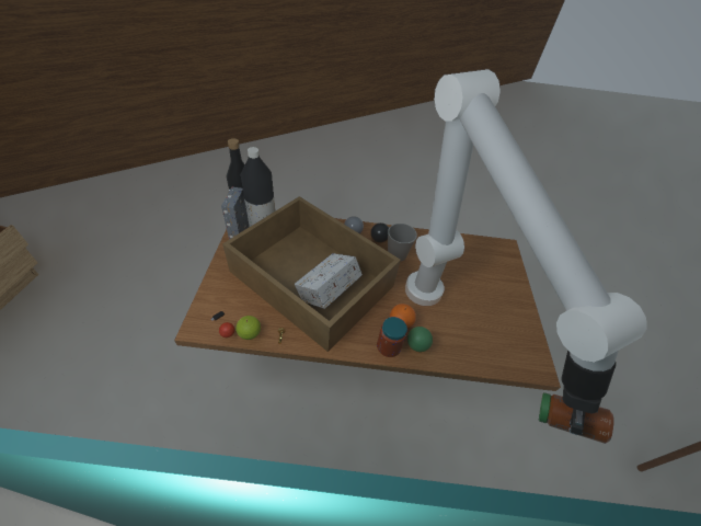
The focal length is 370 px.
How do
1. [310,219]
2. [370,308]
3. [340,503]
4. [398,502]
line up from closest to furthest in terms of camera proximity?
[398,502]
[340,503]
[370,308]
[310,219]

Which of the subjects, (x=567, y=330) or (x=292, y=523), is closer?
(x=292, y=523)

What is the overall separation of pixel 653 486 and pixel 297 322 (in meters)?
1.860

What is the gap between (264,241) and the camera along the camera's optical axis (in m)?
1.149

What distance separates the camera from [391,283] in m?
1.090

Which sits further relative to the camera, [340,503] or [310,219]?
[310,219]

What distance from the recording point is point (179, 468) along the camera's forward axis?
33.5 centimetres

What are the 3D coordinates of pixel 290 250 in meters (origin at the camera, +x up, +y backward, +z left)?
(0.041, -1.187, 0.193)

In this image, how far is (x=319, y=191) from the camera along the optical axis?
289.5 cm

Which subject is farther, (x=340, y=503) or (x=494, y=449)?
(x=494, y=449)

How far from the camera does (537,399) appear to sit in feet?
6.211

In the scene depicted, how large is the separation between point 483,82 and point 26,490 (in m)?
0.980

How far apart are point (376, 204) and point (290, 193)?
0.667 meters

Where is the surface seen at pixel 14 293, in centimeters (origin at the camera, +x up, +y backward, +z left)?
(-16.7, -203.6, 185.8)

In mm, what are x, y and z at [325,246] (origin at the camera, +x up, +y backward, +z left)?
(56, -1212, 81)

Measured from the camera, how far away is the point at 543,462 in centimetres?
169.2

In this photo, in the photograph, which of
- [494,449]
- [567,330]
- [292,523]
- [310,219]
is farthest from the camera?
[494,449]

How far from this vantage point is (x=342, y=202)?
2828 mm

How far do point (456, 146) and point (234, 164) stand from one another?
2.103 ft

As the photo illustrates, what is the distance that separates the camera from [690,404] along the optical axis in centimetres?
193.9

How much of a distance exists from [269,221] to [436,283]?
52.7cm

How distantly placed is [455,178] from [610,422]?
0.558m

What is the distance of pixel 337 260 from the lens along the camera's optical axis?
1.067 m
